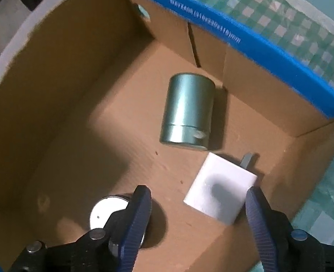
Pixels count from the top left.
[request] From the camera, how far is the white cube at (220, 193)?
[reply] The depth is 18.2 centimetres.
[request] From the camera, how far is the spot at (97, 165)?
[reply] The depth is 24.0 centimetres.
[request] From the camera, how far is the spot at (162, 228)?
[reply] The depth is 21.5 centimetres.
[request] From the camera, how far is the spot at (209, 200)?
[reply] The depth is 18.3 centimetres.
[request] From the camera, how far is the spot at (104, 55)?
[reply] The depth is 23.9 centimetres.
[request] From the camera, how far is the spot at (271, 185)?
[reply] The depth is 16.4 centimetres.
